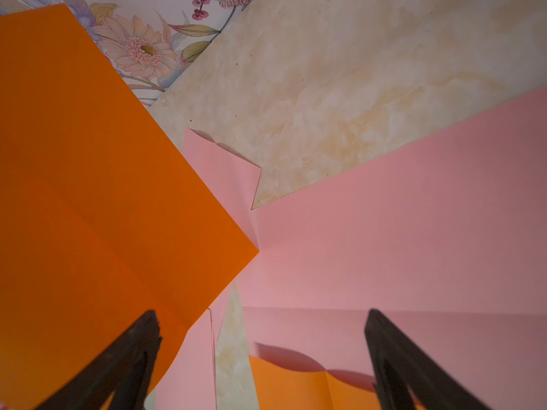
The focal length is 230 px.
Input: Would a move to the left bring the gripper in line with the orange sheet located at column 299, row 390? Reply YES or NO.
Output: NO.
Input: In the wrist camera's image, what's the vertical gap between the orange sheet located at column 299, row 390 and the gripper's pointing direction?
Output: Down 16.2 centimeters.
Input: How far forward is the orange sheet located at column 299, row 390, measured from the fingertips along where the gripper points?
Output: Roughly 5.5 centimeters.
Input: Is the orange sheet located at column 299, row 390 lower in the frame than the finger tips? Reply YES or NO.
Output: YES.
